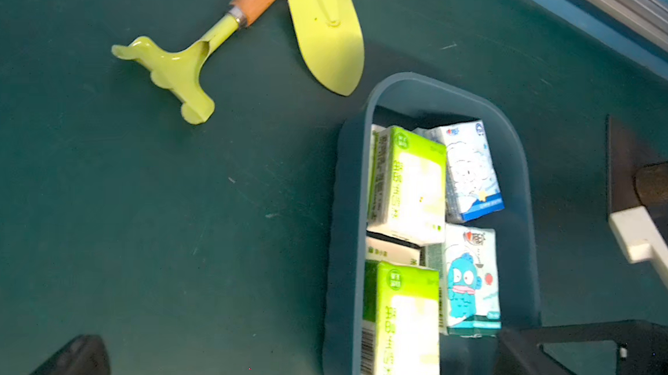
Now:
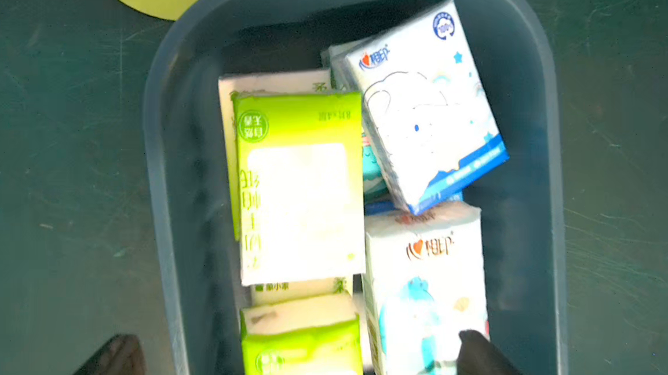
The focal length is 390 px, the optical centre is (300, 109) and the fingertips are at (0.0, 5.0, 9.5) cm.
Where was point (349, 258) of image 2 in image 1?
[437, 228]
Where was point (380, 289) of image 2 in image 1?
[449, 254]
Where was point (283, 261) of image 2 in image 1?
[408, 217]
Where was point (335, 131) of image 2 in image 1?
[437, 158]
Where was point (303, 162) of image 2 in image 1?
[420, 168]
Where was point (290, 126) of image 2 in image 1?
[418, 147]
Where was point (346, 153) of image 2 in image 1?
[441, 171]
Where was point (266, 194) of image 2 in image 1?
[405, 177]
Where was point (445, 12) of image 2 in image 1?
[480, 124]
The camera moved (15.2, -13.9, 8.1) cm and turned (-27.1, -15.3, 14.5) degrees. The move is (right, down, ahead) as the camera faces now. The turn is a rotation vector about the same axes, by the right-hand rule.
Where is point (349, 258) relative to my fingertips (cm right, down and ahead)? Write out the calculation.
Same point in image 1: (437, 228)
Lens distortion: small
With the camera's turn undone = (437, 228) rotated by (27.1, 15.3, -14.5) degrees = (573, -15)
Disparity in y = -15 − 258 = -273 px
Pixels from centre = -15 − 109 = -124 px
Depth = (focal length × move down − pixels from centre × move ahead) ÷ disparity = (390 × (-13.9) − (-124) × 8.1) ÷ (-273) = (-5421 − (-1004.4)) ÷ (-273) = -4416.6 ÷ (-273) = 16.2 cm
Right of the camera ≈ 2.0 cm
Down from the camera ≈ 5.8 cm
From the fingertips = (right, down, depth) − fingertips = (2.0, 5.8, 16.2) − (0.0, 5.0, 9.5) = (2.0, 0.8, 6.7) cm
Would the fingertips close on that exact spot? no
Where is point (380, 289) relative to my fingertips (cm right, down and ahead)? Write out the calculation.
Same point in image 1: (449, 254)
Lens distortion: small
With the camera's turn undone = (449, 254) rotated by (27.1, 15.3, -14.5) degrees = (589, 10)
Disparity in y = 10 − 289 = -279 px
Pixels from centre = 10 − 109 = -99 px
Depth = (focal length × move down − pixels from centre × move ahead) ÷ disparity = (390 × (-13.9) − (-99) × 8.1) ÷ (-279) = (-5421 − (-801.9)) ÷ (-279) = -4619.1 ÷ (-279) = 16.6 cm
Right of the camera ≈ 3.4 cm
Down from the camera ≈ 7.1 cm
From the fingertips = (right, down, depth) − fingertips = (3.4, 7.1, 16.6) − (0.0, 5.0, 9.5) = (3.4, 2.1, 7.1) cm
Would the fingertips close on that exact spot? no
